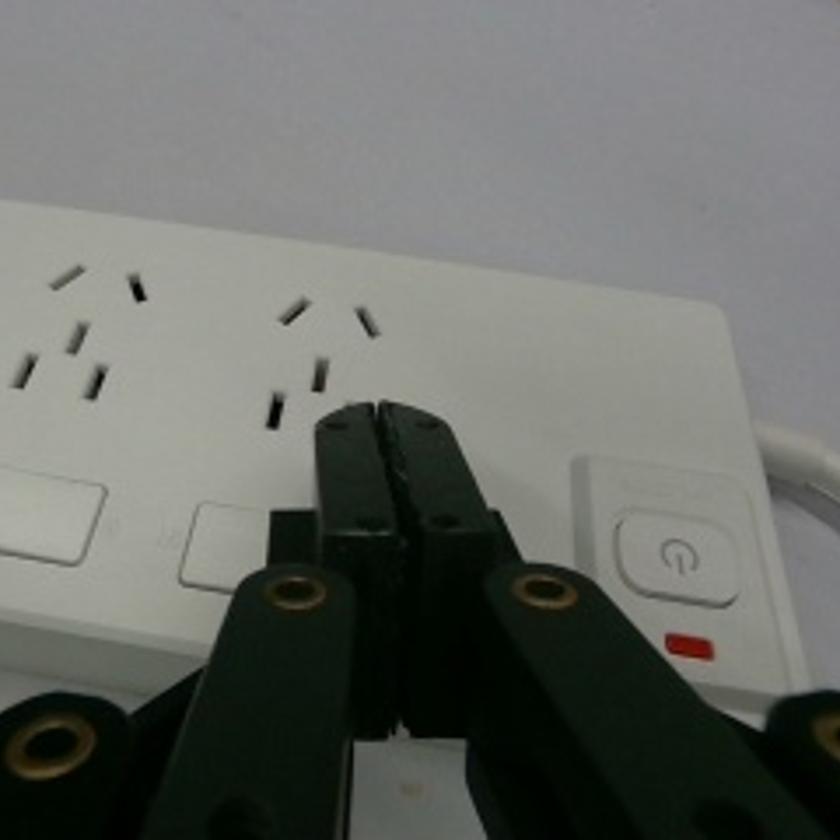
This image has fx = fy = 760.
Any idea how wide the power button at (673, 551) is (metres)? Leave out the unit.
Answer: 0.017
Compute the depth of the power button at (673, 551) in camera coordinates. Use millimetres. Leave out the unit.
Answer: 114
